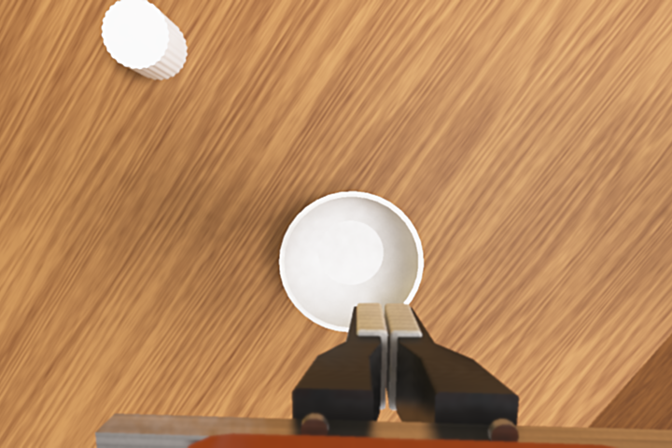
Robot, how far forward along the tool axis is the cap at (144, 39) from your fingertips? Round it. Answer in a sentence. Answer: In the pointing direction, the distance still to close between the jaws and the cap at (144, 39) is 11 centimeters.
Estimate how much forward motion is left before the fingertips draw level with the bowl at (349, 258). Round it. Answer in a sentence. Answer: Along the gripper's pointing direction, the bowl at (349, 258) lies ahead of the fingertips by 14 centimeters.
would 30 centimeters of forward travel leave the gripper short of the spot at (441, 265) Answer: nope
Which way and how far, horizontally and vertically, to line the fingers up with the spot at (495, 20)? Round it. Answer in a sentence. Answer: In the wrist camera view, aligning the jaws with the spot at (495, 20) takes a move of 9 centimeters to the right and 17 centimeters up.
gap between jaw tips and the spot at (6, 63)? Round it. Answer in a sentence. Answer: From the fingertips, the distance to the spot at (6, 63) comes to 33 centimeters.
